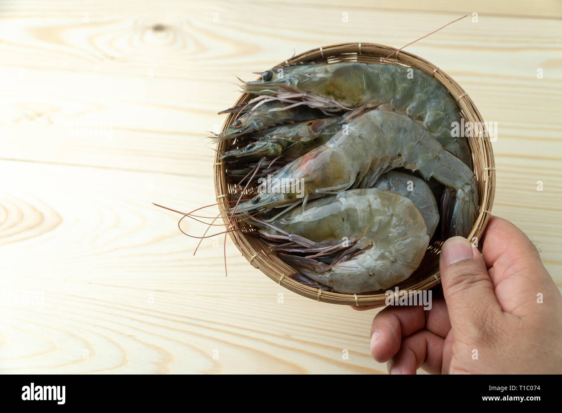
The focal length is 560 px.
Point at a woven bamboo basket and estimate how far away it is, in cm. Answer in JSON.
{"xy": [434, 249], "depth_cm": 34.1}
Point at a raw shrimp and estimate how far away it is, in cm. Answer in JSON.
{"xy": [369, 162], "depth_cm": 32.3}
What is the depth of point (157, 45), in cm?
42.6
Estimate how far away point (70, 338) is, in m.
0.380
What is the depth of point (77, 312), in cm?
38.4
